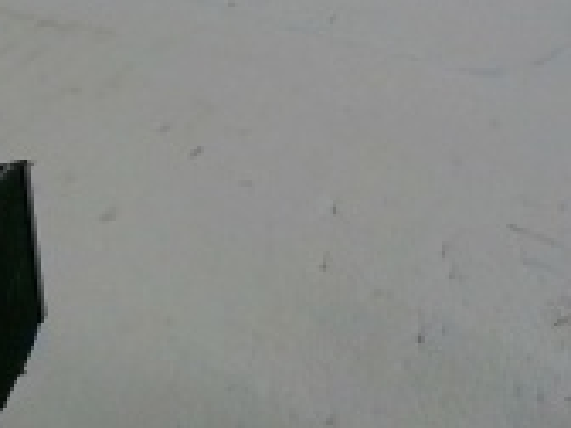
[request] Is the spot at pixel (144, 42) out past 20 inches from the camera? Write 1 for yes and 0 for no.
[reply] 0
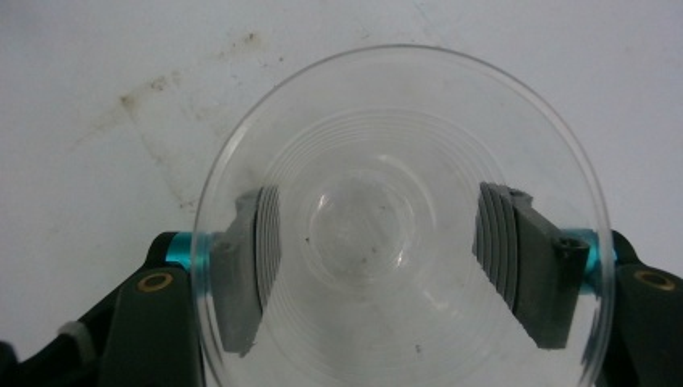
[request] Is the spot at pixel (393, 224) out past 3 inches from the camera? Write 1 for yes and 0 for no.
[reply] 1
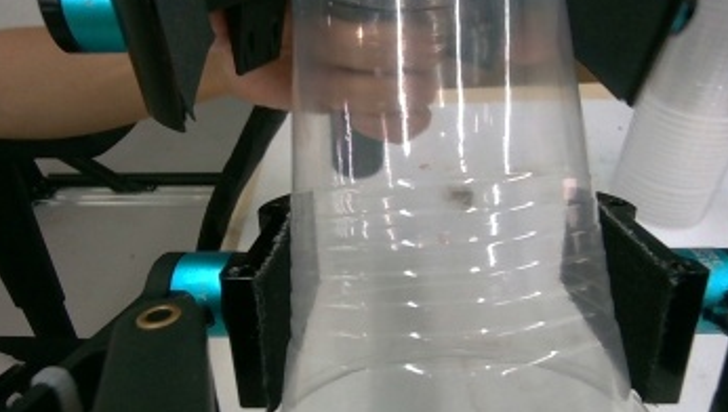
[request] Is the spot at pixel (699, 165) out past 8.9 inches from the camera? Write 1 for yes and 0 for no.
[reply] 1
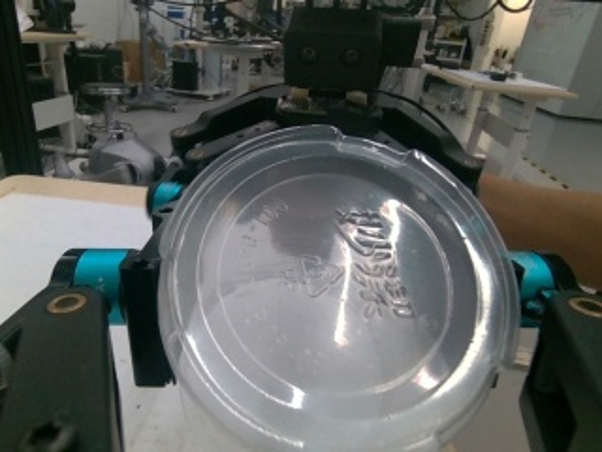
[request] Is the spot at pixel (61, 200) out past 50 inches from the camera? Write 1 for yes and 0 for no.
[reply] 0
